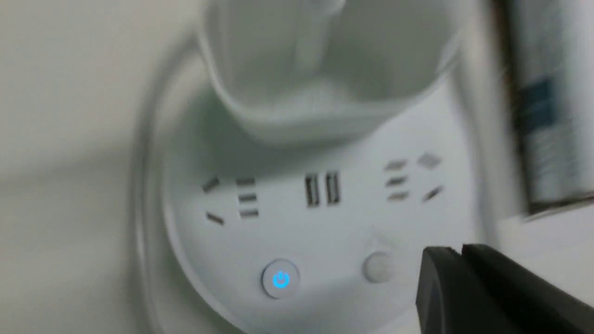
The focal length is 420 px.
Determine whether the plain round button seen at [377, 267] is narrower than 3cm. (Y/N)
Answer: Y
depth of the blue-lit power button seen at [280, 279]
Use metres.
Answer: 0.181
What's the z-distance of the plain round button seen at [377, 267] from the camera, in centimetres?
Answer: 18.6
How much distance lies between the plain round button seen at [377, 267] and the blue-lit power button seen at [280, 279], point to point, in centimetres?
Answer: 4.3
